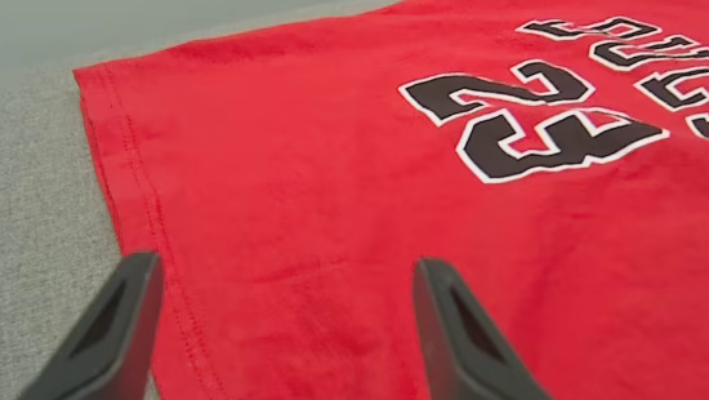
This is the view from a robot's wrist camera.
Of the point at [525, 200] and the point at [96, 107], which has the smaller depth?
The point at [525, 200].

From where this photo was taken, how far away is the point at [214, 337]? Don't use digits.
Eighteen centimetres.

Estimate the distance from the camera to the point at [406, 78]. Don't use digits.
Thirty centimetres.

